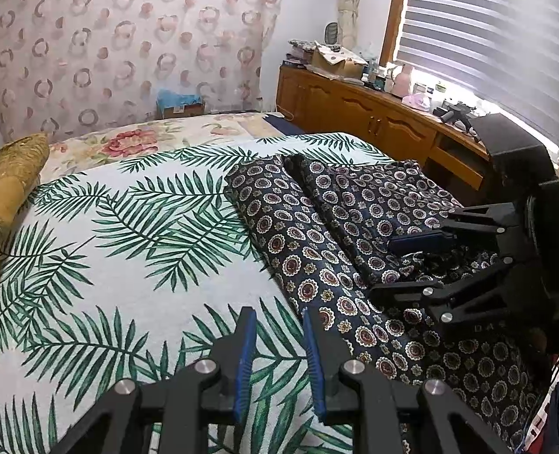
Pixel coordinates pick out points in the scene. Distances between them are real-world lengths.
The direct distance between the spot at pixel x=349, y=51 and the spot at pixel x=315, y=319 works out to 85.9 inches.
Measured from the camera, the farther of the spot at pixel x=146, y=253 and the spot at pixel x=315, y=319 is the spot at pixel x=146, y=253.
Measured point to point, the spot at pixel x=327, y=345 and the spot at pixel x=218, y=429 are 3.5 inches apart.
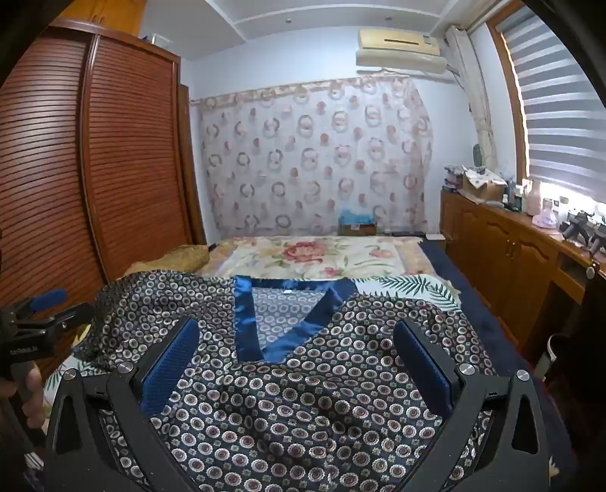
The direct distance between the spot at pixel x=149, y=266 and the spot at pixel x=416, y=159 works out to 86.1 inches.
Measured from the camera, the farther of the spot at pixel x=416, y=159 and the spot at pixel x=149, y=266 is the spot at pixel x=416, y=159.
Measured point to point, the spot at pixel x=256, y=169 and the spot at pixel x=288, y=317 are 79.7 inches apart.
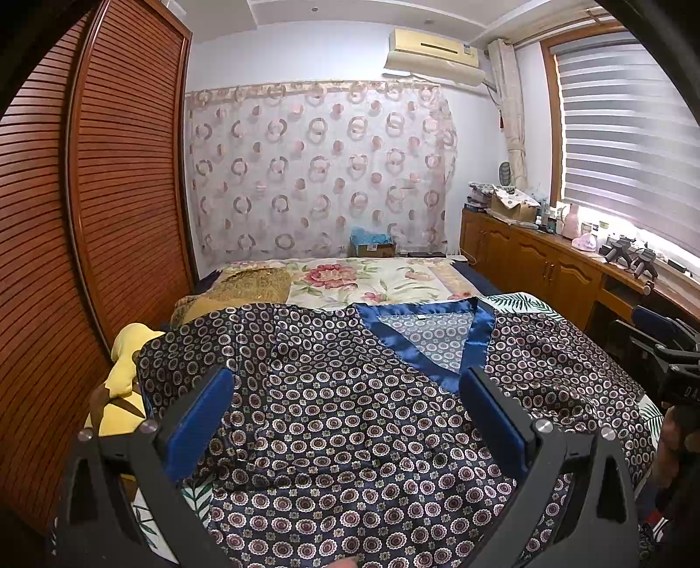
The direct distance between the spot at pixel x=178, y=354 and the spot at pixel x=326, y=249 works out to 79.3 inches.
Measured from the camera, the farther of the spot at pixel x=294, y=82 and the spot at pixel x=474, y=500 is the spot at pixel x=294, y=82.
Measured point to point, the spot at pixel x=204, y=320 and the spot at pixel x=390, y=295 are 37.1 inches apart.
